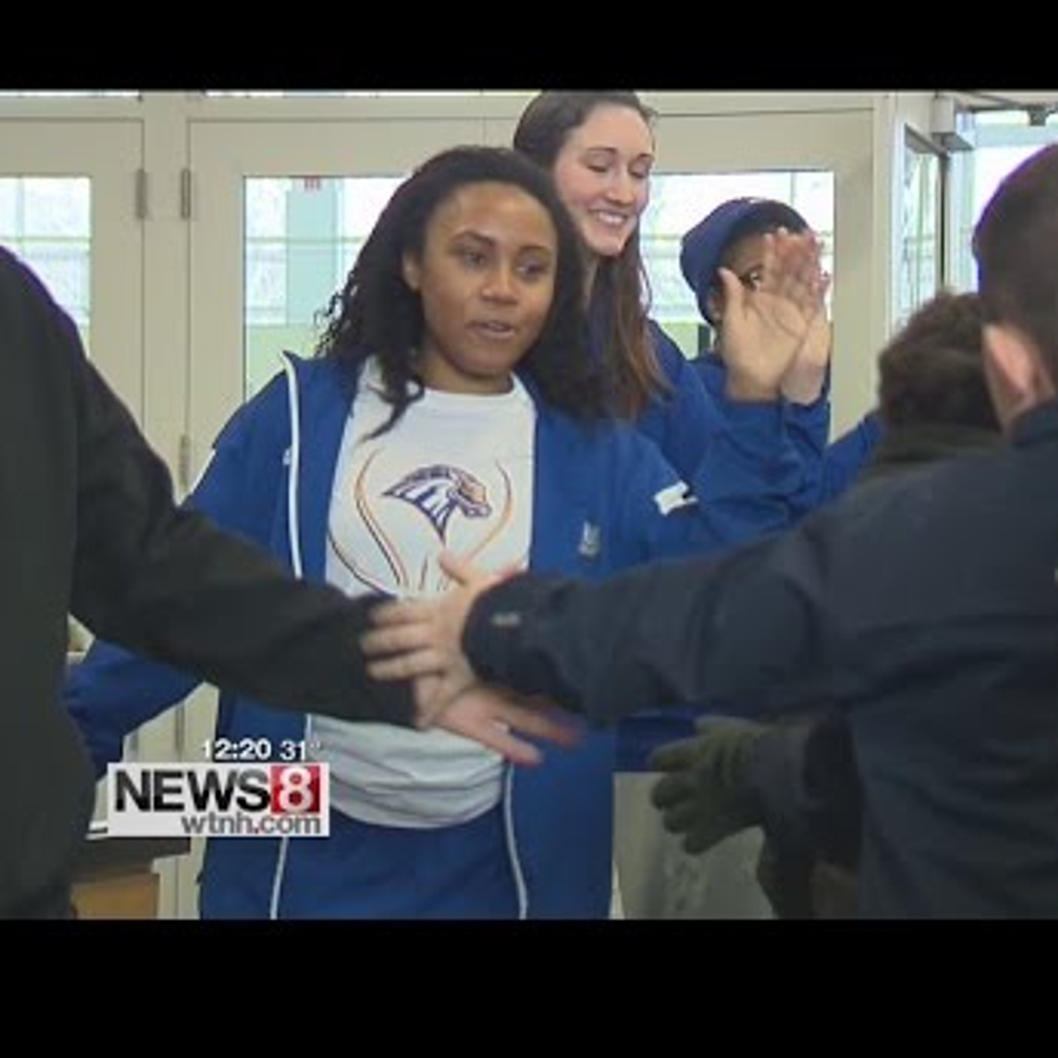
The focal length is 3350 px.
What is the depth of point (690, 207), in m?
3.825
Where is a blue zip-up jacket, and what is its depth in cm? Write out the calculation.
Position in the image: (567, 539)
Edges: (204, 871), (758, 410)
Span in pixels = √((758 − 204)² + (871 − 410)²) = 721 px
Real span ≈ 81.5 cm
Depth = focal length × real span ÷ span in pixels = 3350 × 81.5 ÷ 721 = 378.7 cm
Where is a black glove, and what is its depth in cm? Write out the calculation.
Position in the image: (708, 782)
Edges: (687, 850), (727, 718)
Span in pixels = √((727 − 687)² + (850 − 718)²) = 138 px
Real span ≈ 15.3 cm
Depth = focal length × real span ÷ span in pixels = 3350 × 15.3 ÷ 138 = 371.4 cm
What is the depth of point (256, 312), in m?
3.912
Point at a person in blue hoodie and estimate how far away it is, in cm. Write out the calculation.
Position in the image: (656, 410)
Edges: (607, 90), (693, 914)
Span in pixels = √((693 − 607)² + (914 − 90)²) = 828 px
Real span ≈ 94.0 cm
Depth = focal length × real span ÷ span in pixels = 3350 × 94.0 ÷ 828 = 380.3 cm
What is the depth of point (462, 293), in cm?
377.8
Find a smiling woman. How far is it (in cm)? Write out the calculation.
Position in the image: (404, 493)
Edges: (367, 911), (509, 155)
Span in pixels = √((509 − 367)² + (911 − 155)²) = 769 px
Real span ≈ 87.2 cm
Depth = focal length × real span ÷ span in pixels = 3350 × 87.2 ÷ 769 = 379.9 cm
